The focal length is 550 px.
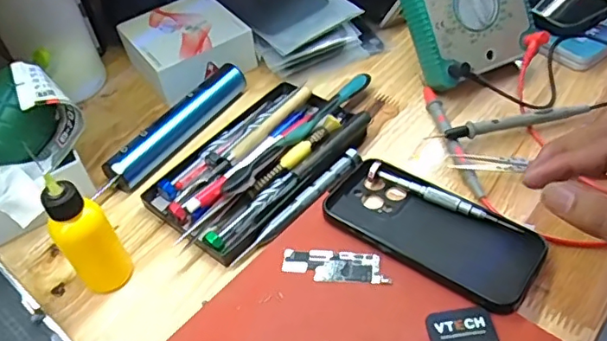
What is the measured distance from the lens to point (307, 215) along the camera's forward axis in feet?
1.359

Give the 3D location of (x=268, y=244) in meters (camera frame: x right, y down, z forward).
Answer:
(-0.026, 0.054, 0.402)

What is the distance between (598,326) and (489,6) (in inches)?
10.97

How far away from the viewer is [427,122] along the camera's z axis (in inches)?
18.99

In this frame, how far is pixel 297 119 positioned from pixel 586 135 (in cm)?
22.8

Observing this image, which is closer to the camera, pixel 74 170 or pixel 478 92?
pixel 74 170

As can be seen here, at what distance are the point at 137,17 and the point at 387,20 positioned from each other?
0.844 ft

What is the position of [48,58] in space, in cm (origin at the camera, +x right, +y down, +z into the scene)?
(-22.0, -9.7, 47.4)

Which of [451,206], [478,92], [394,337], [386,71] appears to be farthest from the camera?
[386,71]

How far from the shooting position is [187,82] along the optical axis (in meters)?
0.515

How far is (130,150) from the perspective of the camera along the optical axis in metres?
0.448

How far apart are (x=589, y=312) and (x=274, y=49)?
1.106 ft

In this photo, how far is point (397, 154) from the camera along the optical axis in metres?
0.470

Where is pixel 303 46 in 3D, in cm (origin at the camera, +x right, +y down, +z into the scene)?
(0.0, -11.6, 51.5)

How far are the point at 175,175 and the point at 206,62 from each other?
0.132 m

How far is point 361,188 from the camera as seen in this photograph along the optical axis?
0.430 meters

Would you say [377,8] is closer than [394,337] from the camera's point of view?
No

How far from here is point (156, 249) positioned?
41.2cm

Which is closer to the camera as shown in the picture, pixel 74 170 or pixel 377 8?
pixel 74 170

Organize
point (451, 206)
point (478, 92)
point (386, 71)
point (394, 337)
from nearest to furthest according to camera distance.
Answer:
point (394, 337)
point (451, 206)
point (478, 92)
point (386, 71)

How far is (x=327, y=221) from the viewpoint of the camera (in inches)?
15.96

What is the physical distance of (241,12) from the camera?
55.1 cm

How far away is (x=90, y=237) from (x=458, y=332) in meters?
0.240
